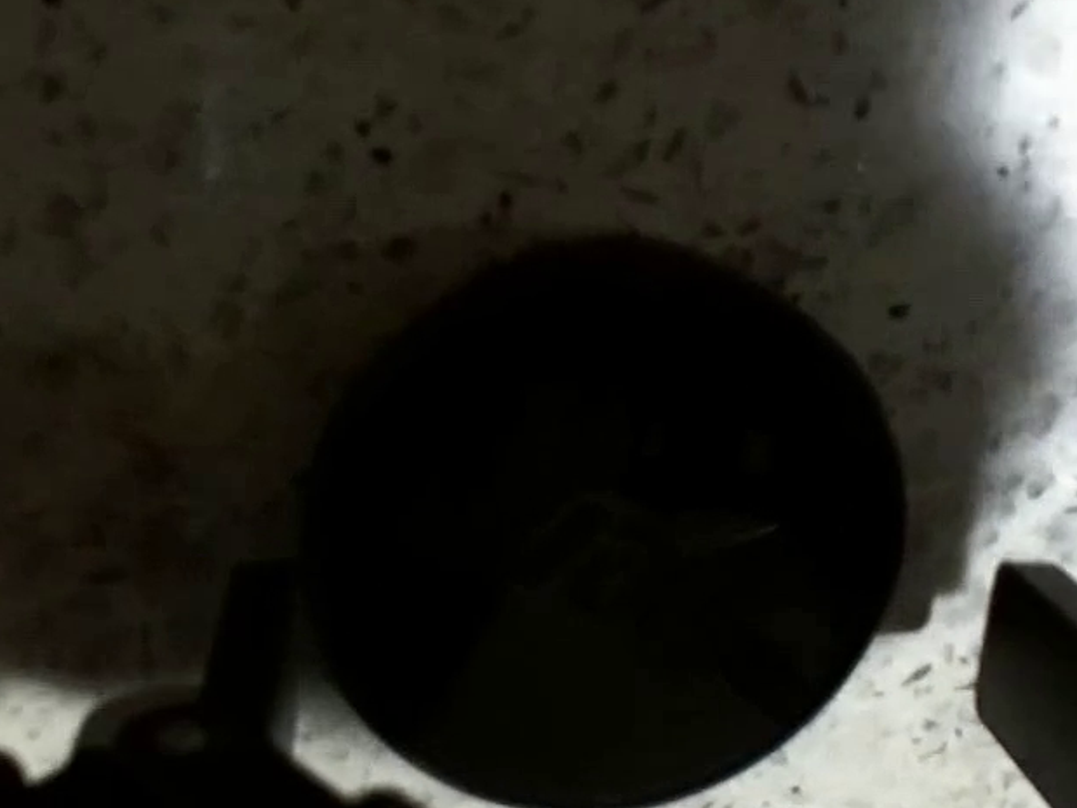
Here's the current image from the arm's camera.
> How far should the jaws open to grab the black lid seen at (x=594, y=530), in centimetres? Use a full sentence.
The black lid seen at (x=594, y=530) measures 7.5 centimetres across.
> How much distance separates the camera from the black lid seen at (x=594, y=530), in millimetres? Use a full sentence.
The black lid seen at (x=594, y=530) appears at a camera distance of 157 millimetres.
